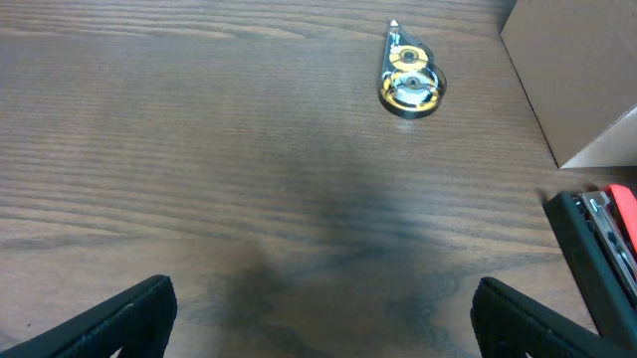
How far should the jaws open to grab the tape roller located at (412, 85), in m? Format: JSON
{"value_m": 0.045}
